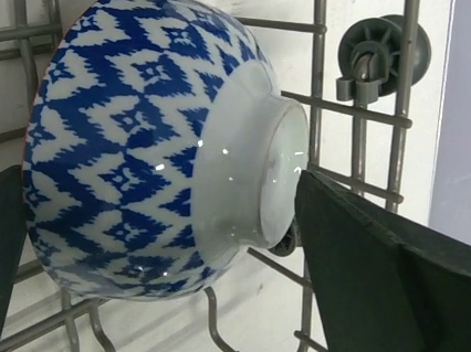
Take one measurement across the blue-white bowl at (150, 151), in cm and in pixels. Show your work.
Physical size ≈ 8.5 cm
Edges: (25, 137), (306, 167)
Apparent size = √((306 - 25)² + (167 - 137)²) = 283 px
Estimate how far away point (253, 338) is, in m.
0.302
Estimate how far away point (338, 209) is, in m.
0.113
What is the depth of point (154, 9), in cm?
13.6
